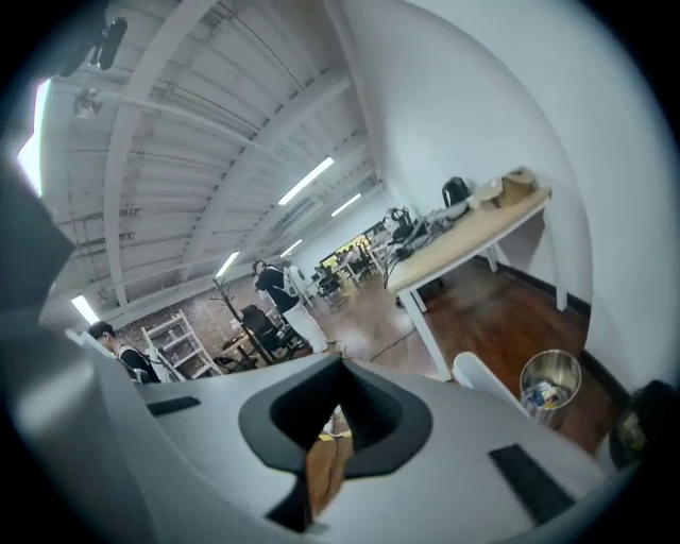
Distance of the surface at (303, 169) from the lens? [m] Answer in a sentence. Relative to the camera, the surface at (303, 169) sits at a depth of 3.079 m.
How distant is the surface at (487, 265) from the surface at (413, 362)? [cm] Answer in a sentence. In the real scene, the surface at (413, 362) and the surface at (487, 265) are separated by 142.8 cm, point to point.
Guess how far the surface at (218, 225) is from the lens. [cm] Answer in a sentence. The surface at (218, 225) sits 293.0 cm from the camera.
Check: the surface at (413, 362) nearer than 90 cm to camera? no
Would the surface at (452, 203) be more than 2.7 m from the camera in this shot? no
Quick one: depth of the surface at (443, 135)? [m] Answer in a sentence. Relative to the camera, the surface at (443, 135) sits at a depth of 0.951 m.
